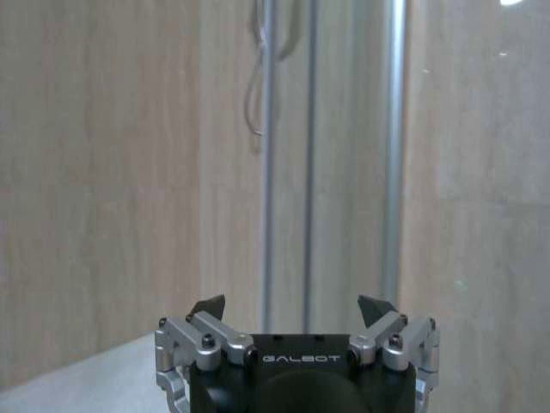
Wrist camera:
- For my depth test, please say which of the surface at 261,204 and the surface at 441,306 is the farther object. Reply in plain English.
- The surface at 261,204 is the farther one.
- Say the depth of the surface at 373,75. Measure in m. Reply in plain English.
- Approximately 0.754 meters.
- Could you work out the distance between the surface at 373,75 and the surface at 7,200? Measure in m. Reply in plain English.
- Roughly 1.058 meters.
